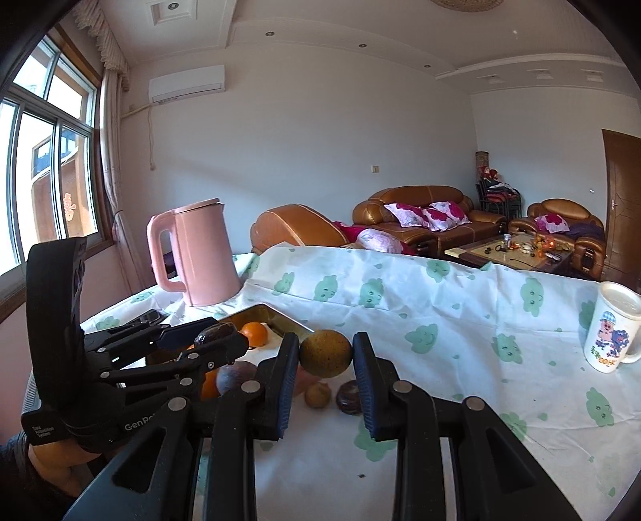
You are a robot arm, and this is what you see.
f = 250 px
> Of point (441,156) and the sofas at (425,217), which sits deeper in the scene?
point (441,156)
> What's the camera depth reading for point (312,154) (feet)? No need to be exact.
approx. 8 feet
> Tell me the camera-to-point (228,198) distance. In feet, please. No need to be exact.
approx. 7 feet
